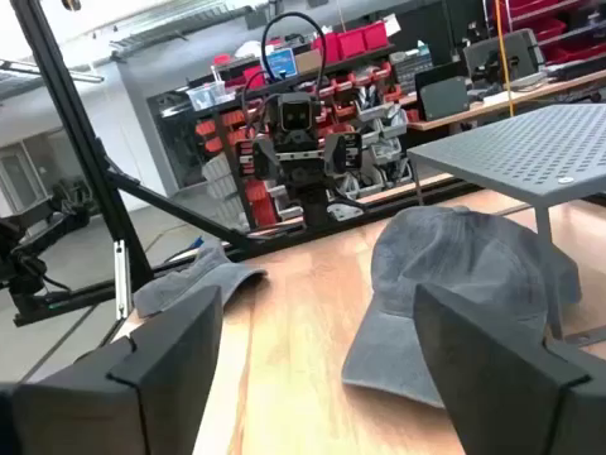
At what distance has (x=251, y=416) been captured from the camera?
36.9cm

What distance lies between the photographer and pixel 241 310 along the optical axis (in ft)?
1.927

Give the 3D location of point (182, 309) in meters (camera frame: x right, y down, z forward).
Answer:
(-0.026, 0.017, 0.085)

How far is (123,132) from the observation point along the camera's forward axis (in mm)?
5151

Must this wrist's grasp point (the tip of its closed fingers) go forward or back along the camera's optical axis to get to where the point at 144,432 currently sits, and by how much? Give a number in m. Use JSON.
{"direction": "back", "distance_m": 0.051}

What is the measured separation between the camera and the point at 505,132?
21.02 inches

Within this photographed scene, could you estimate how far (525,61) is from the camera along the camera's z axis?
291.6 centimetres

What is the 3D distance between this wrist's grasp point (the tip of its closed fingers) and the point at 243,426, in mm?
302

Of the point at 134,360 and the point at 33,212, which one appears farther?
the point at 33,212

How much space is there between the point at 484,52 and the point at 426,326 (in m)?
3.499

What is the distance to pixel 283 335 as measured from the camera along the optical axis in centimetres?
49.1

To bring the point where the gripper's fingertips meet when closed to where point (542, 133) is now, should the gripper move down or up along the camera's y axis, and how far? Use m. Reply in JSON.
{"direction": "up", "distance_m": 0.125}

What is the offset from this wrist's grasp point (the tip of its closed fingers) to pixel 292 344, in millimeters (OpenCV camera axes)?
(-16, 114, 354)

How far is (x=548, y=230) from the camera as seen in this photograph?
32.5 centimetres

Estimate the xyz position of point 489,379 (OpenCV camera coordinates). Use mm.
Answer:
(34, 28, 76)

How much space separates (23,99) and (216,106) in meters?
3.635

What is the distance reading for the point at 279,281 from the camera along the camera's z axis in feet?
2.127

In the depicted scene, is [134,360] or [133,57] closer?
[134,360]

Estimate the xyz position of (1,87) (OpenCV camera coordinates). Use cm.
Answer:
(-378.1, -175.3, 480.5)

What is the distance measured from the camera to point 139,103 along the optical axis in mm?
5120

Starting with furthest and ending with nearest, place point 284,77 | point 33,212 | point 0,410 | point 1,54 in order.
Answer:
point 1,54 → point 284,77 → point 33,212 → point 0,410

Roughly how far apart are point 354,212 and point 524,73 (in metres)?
2.654

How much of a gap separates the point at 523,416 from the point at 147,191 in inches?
30.09

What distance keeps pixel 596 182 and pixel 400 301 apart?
6.90 inches

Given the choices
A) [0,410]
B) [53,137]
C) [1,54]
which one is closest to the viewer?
[0,410]

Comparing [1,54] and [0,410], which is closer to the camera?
[0,410]

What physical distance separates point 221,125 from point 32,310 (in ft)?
7.265
